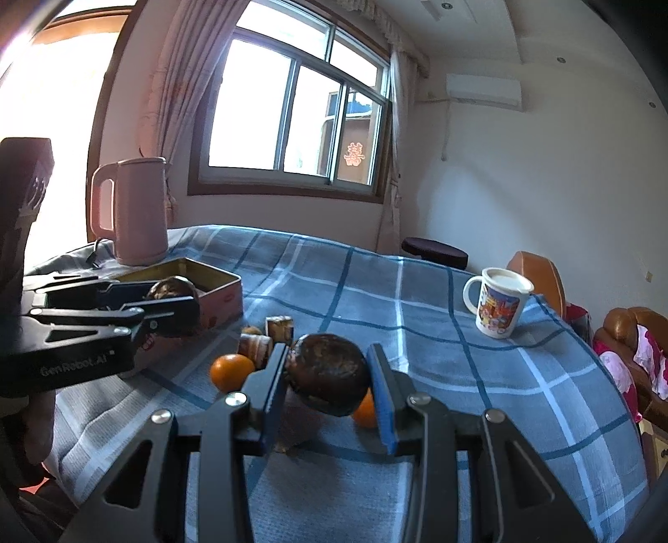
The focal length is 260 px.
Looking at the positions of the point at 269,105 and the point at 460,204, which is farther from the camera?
the point at 460,204

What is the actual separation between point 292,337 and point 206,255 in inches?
13.28

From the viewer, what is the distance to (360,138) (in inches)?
82.50

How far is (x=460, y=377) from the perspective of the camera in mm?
258

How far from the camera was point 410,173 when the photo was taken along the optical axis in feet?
8.04

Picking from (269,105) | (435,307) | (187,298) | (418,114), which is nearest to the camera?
(187,298)

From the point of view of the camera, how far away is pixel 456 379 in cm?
25.6

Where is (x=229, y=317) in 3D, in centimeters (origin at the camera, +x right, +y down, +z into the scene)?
(-12.5, 4.1, 31.2)

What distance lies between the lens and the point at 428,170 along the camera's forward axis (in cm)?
230.4

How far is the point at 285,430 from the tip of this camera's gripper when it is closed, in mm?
71

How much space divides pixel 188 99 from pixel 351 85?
4.711 ft

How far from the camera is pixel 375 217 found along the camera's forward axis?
2436mm

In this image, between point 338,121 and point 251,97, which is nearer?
point 251,97

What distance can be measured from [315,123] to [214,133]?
0.82m

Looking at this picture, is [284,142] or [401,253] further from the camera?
[401,253]

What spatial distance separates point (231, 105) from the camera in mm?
1125

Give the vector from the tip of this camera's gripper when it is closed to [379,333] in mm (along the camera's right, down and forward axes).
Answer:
(70, 27, 200)

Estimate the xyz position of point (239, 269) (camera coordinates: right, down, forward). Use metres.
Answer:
(-0.168, -0.032, 0.473)

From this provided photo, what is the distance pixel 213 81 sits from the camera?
2.965 ft

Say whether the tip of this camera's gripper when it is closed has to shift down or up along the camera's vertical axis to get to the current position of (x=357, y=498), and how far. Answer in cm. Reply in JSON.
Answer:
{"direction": "down", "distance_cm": 10.4}

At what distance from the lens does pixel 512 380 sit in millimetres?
247

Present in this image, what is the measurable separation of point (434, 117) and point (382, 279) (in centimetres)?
258.7

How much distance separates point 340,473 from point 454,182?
103.82 inches

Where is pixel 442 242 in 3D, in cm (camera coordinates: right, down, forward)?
(118.9, -44.8, 239.3)

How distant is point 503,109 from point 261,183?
7.704 ft

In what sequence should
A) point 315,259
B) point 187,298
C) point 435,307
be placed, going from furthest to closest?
point 315,259 > point 435,307 > point 187,298

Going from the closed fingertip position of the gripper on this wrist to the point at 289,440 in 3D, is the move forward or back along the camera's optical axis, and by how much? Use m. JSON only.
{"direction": "forward", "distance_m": 0.025}
